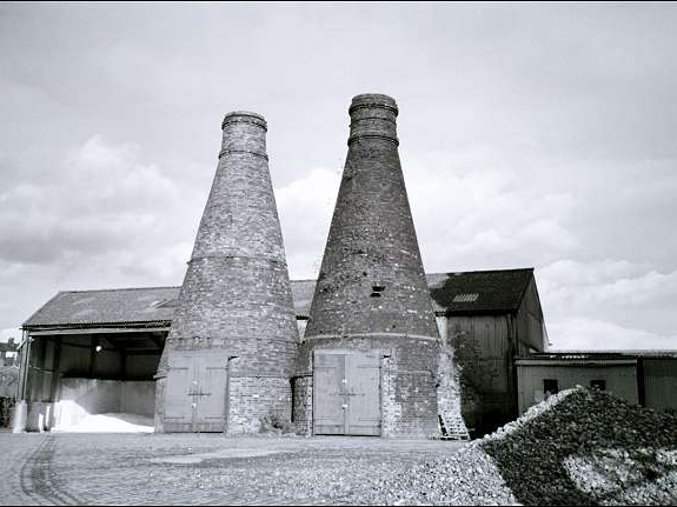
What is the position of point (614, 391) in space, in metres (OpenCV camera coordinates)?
(8.34, 4.17, 21.11)

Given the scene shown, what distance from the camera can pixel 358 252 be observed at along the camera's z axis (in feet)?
59.8

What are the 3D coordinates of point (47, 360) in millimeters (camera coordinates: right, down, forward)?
(-11234, 4138, 26135)

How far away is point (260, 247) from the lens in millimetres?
19200

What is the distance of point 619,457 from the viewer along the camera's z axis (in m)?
10.5

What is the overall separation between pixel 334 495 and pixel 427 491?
43.4 inches

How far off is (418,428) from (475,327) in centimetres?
813

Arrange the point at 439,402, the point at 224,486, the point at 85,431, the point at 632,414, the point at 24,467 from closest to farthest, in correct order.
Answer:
the point at 224,486 → the point at 24,467 → the point at 632,414 → the point at 439,402 → the point at 85,431

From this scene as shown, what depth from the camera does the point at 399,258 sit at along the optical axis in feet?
60.1

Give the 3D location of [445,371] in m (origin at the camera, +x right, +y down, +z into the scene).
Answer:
(2.88, 3.16, 18.57)

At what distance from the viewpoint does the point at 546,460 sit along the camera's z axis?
10043 mm

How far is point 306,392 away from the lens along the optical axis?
58.0ft

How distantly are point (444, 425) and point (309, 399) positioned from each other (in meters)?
3.55

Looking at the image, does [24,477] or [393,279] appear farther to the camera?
[393,279]

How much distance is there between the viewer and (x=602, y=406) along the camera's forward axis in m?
12.5

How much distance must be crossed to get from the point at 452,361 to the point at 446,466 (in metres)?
12.8

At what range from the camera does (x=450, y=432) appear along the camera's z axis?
17.7 metres

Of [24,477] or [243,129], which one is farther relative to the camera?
[243,129]

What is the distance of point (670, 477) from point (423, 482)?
13.9 feet

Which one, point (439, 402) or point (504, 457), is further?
point (439, 402)

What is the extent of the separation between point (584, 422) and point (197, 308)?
10575 millimetres

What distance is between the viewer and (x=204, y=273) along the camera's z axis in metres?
18.8

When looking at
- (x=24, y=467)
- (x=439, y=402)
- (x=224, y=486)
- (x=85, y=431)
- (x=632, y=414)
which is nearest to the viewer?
(x=224, y=486)
